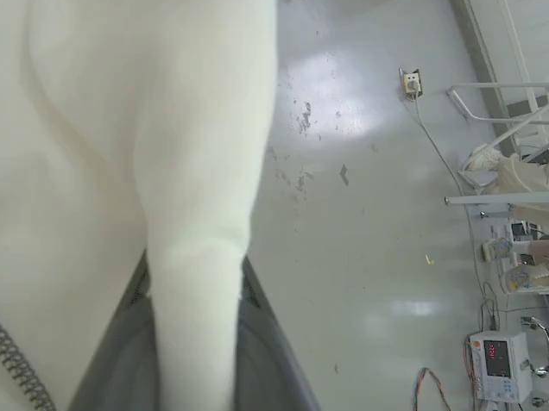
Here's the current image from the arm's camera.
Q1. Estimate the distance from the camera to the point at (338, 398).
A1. 3.3 ft

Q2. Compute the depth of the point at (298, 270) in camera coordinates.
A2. 3.1 ft

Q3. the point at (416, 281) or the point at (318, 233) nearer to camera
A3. the point at (318, 233)

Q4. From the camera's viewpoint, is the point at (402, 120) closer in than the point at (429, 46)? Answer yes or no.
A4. yes

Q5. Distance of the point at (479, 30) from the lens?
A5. 9.1 ft

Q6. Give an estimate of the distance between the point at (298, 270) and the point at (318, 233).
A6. 0.4 ft

